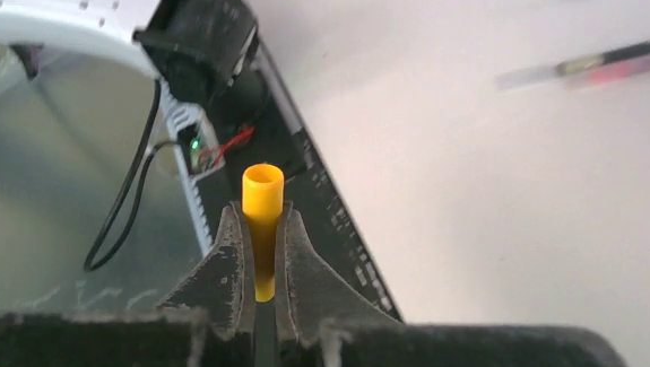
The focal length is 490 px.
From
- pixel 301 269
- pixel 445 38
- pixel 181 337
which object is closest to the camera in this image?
pixel 181 337

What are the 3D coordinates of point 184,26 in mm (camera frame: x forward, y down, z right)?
(361, -121, -108)

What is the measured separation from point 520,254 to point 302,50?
287 mm

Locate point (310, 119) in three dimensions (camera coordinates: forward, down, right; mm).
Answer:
(466, -62, -15)

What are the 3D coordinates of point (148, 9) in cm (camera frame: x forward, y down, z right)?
(36.9, -13.9, -14.1)

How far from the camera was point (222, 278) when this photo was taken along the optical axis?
0.293ft

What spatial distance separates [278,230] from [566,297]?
28.7 centimetres

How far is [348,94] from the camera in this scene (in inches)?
18.31

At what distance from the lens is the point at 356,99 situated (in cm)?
46.0

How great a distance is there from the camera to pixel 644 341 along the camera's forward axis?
1.061 feet

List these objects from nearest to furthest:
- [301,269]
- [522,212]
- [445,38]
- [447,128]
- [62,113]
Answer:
[301,269]
[522,212]
[447,128]
[445,38]
[62,113]

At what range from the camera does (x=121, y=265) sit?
454 millimetres

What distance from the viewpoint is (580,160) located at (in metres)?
0.379

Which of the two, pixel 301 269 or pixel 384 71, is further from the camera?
pixel 384 71

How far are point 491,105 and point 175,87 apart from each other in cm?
26.3

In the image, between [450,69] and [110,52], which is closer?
[110,52]

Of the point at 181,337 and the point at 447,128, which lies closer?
the point at 181,337

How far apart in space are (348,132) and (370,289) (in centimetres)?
14.4

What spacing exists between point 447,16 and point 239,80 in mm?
208

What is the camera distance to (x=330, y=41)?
19.64 inches

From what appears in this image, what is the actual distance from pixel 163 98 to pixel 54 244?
0.196m

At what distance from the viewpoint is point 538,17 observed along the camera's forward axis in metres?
0.441

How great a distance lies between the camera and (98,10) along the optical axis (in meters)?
0.374
